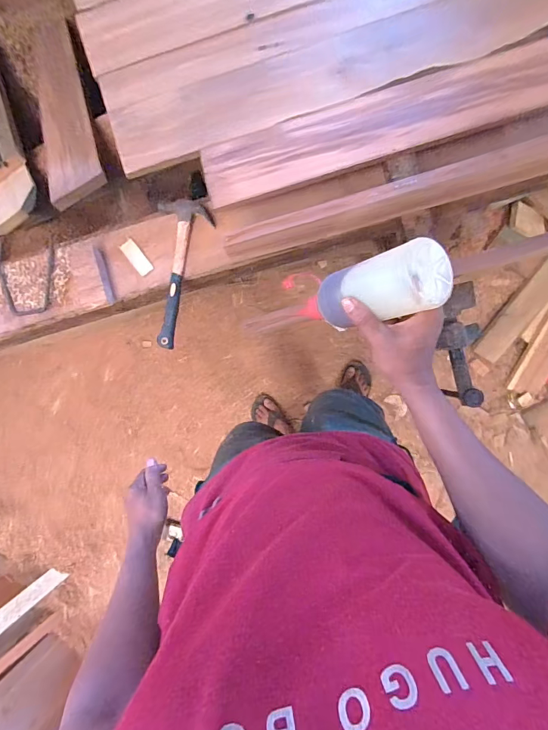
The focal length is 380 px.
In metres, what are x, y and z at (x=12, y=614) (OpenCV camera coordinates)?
(-0.944, 0.899, 1.374)

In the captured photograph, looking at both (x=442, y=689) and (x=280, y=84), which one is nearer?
(x=442, y=689)

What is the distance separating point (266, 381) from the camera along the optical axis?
1.533 meters

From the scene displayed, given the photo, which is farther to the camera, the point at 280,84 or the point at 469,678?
the point at 280,84

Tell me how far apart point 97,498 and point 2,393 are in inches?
23.81

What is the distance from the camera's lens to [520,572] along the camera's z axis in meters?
0.352

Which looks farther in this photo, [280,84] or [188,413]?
[188,413]

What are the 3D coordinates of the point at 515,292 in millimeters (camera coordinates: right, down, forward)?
(875, -265, 1410)

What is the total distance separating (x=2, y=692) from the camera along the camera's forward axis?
1356mm

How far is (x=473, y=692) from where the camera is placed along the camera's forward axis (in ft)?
0.539

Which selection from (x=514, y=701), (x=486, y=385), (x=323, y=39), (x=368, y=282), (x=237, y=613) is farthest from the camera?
(x=486, y=385)

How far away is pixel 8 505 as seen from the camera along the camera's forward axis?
1.601 meters

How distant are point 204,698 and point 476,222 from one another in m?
1.448

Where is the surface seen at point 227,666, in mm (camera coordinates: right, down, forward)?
(-24, 154, 196)

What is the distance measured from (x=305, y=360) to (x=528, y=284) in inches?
33.28

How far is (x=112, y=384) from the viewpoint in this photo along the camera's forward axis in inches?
60.68

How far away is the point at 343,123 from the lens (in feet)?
2.099

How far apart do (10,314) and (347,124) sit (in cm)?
72.3

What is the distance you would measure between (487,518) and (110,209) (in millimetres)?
1028

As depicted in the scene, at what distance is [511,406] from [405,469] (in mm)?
1255

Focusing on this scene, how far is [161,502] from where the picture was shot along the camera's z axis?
0.604m

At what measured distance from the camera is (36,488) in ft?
5.303

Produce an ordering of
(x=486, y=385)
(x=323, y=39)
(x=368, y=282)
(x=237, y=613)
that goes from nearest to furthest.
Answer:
(x=237, y=613)
(x=368, y=282)
(x=323, y=39)
(x=486, y=385)
